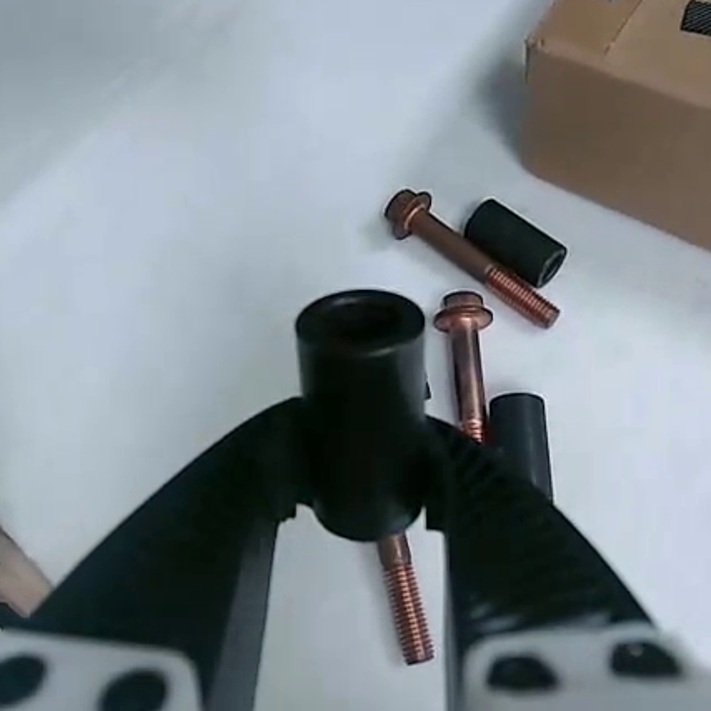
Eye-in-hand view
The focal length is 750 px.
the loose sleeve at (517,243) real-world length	3.8 cm
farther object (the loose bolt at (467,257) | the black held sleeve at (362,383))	The loose bolt
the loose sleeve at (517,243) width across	1.8 cm
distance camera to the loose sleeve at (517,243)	26.8 cm
